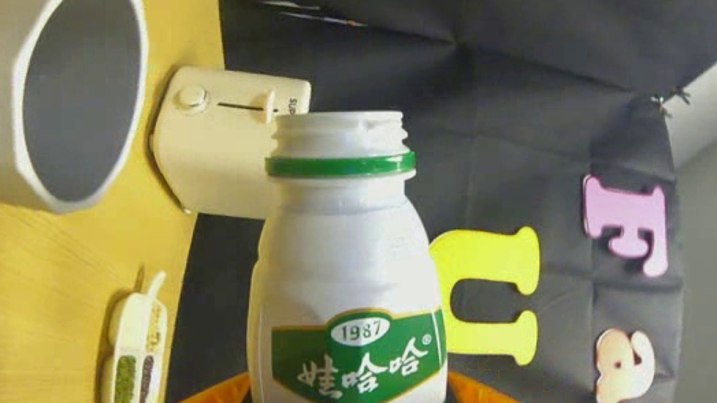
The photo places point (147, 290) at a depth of 54.5 centimeters.
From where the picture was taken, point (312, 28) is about 115.8 centimeters away.
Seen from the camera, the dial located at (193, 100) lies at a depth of 52.8 centimeters.
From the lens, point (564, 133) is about 128.0 centimeters away.
